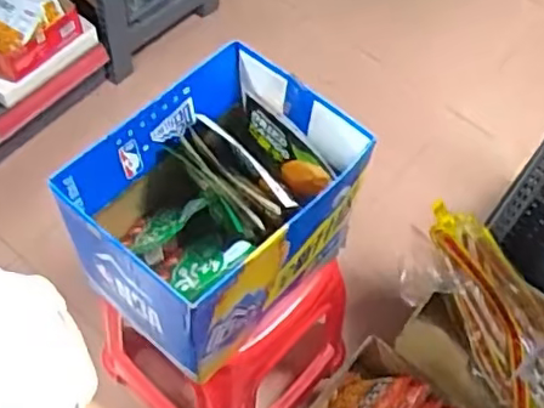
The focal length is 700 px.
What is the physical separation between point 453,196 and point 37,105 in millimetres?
963

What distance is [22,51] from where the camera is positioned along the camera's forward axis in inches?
59.08

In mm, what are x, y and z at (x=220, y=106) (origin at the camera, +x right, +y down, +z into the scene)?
(-70, -132, 943)

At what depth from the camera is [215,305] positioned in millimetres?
748

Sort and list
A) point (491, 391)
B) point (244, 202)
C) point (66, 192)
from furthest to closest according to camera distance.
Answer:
point (491, 391) > point (244, 202) > point (66, 192)

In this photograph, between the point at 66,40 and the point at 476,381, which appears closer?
the point at 476,381

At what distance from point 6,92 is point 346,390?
94.1 centimetres

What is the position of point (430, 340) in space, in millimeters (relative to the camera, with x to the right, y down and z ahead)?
(286, 247, 1271)

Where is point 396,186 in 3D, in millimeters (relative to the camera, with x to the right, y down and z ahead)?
(300, -42, 1692)

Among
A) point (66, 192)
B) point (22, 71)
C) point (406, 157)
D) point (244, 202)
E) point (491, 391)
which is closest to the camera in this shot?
point (66, 192)

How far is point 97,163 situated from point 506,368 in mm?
814

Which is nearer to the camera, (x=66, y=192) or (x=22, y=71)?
(x=66, y=192)

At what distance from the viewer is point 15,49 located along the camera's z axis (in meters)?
1.51

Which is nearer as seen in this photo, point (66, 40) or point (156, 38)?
point (66, 40)

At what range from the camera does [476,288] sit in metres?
1.21

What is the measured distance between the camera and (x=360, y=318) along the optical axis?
155.2 cm

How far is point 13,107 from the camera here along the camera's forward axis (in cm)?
148.1

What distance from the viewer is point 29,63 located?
4.931ft

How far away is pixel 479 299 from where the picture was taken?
1217 mm

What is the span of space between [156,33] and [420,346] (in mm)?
982

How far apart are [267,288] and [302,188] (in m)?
0.16

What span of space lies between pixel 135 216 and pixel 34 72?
0.71m

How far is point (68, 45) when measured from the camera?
155.0cm
